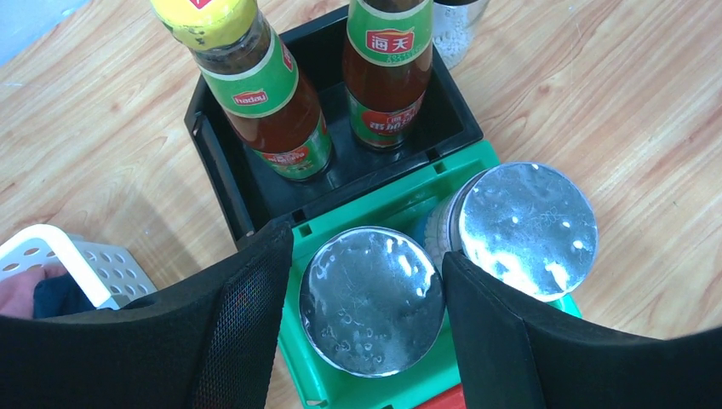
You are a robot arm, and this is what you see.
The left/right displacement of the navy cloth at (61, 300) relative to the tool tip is 18.8 centimeters to the left.
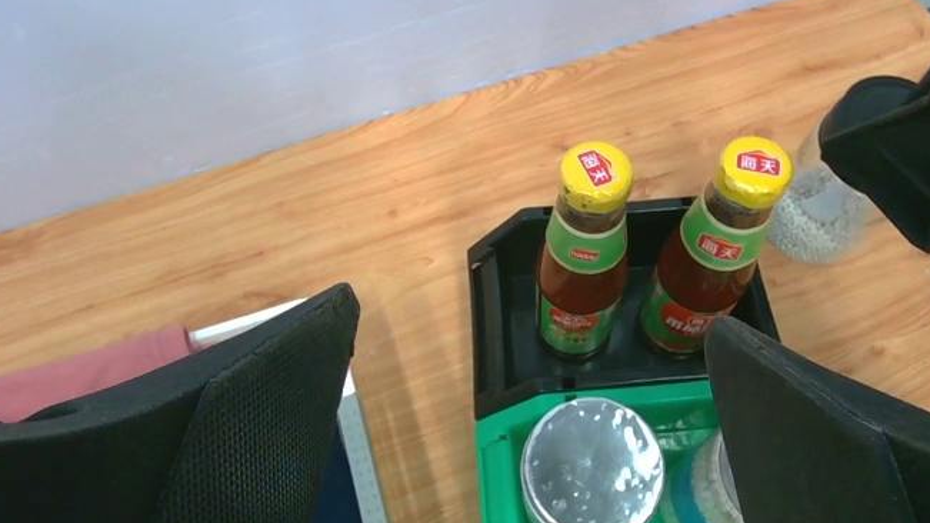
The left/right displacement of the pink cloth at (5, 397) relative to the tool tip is 27.9 centimeters to the left.
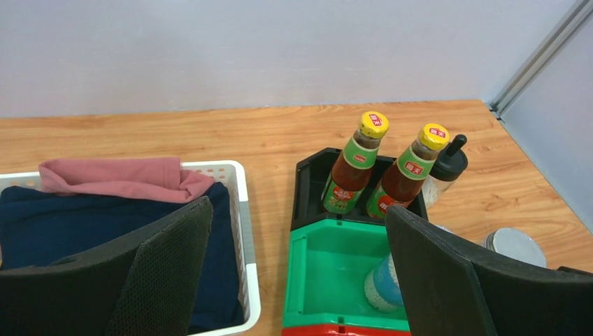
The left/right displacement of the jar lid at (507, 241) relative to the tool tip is 21.7 centimeters to the right.
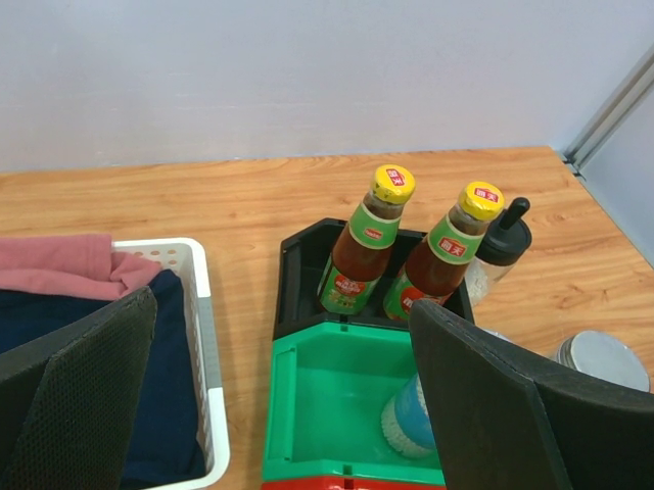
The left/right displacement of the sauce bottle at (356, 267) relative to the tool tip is 5.9 centimeters to the right.
